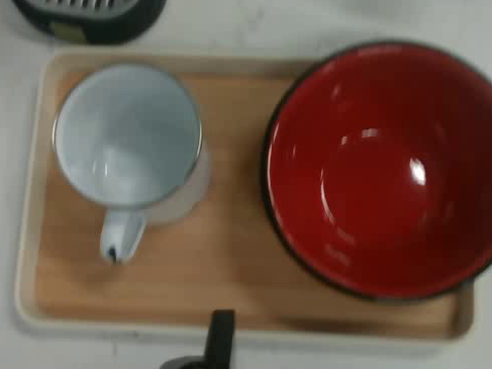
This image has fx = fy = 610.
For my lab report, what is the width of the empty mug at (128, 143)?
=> 83 millimetres
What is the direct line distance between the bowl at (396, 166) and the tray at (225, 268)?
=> 136 millimetres
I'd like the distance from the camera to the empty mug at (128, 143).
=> 383 millimetres
